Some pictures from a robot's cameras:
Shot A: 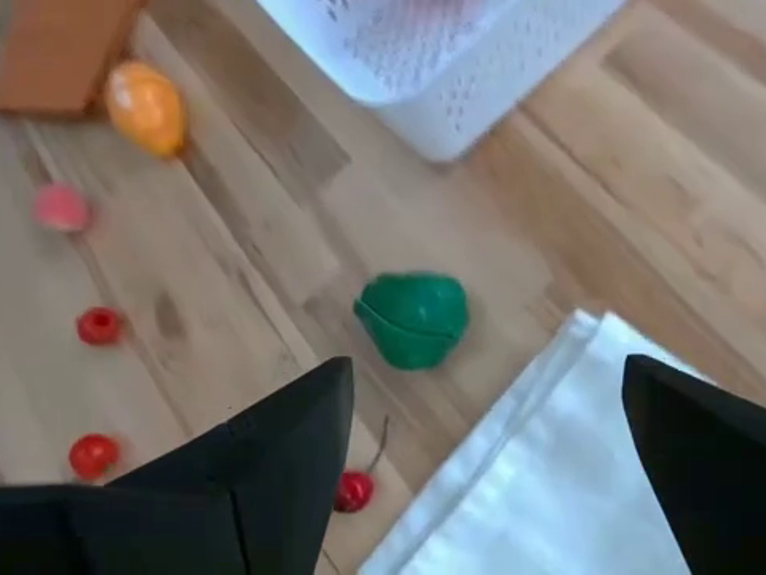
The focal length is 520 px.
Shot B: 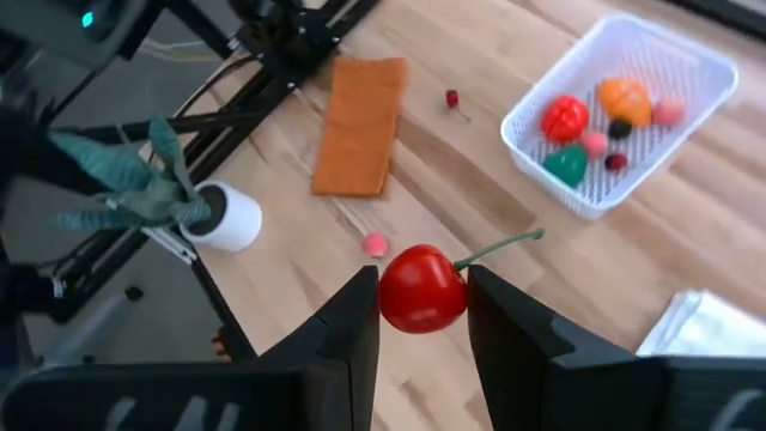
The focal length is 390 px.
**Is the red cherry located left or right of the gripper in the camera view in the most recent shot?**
Right.

